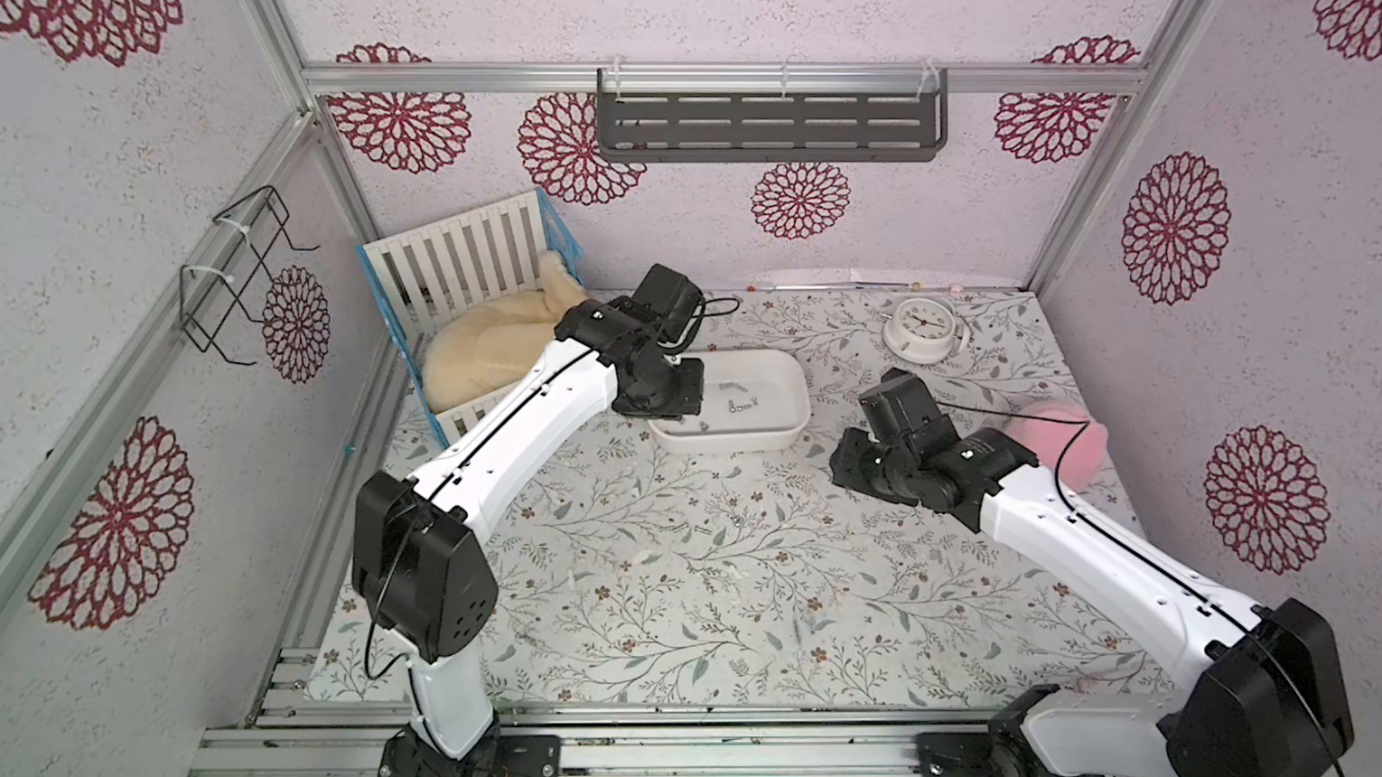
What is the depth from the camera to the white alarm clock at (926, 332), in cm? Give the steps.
True size ≈ 13.6 cm
Edge pixels: (889, 314), (962, 351)
Size in the image = √((962 − 889)² + (351 − 314)²) = 82 px
Focal length ≈ 670 px
Depth = focal length × true size ÷ size in the image = 670 × 13.6 ÷ 82 = 111.1 cm
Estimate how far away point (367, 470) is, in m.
1.025
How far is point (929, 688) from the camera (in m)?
0.815
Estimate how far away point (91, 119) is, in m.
0.631
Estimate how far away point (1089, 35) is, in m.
0.930
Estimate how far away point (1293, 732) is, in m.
0.432
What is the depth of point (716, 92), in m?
0.964
